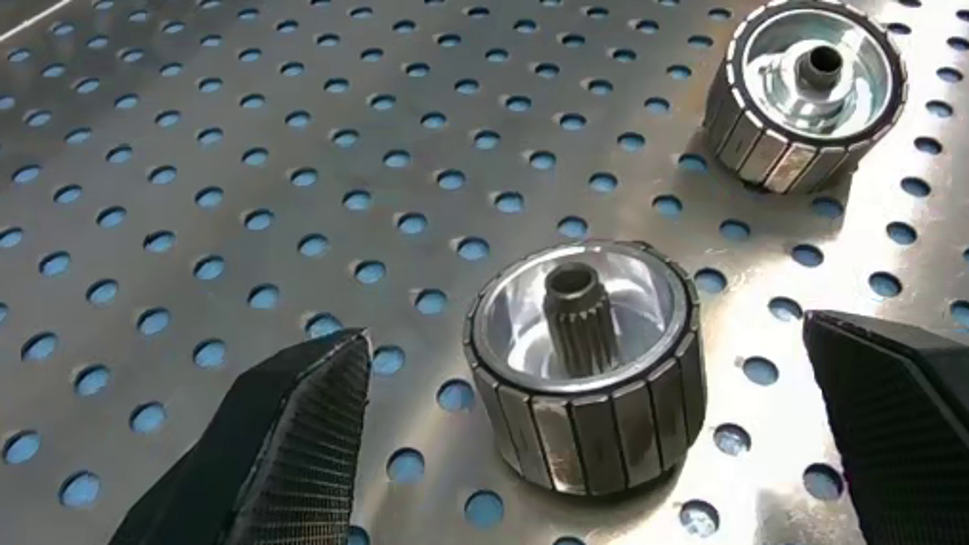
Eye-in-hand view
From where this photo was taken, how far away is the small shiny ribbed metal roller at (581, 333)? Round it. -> The small shiny ribbed metal roller at (581, 333) lies at roughly 11 centimetres from the camera.
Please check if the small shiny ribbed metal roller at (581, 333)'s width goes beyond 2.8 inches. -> no
